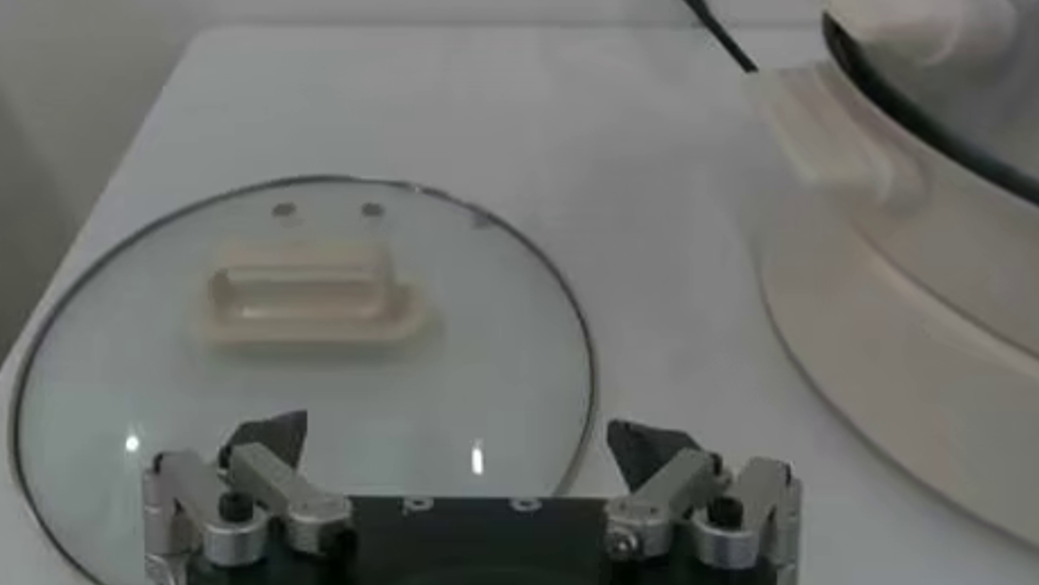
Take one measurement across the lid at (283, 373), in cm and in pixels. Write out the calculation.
Real size ≈ 27.9 cm
Opposite edges: (11, 453), (569, 291)
Size in pixels = sqrt((569 - 11)^2 + (453 - 291)^2) = 581 px
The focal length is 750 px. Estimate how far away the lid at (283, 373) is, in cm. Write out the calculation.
Distance = focal length * real size / size in pixels = 750 * 27.9 / 581 = 36.0 cm
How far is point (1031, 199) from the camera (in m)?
0.23
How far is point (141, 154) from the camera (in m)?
0.50
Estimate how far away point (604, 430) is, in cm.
33.9
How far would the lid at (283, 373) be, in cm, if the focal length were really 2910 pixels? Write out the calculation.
Distance = focal length * real size / size in pixels = 2910 * 27.9 / 581 = 139.7 cm
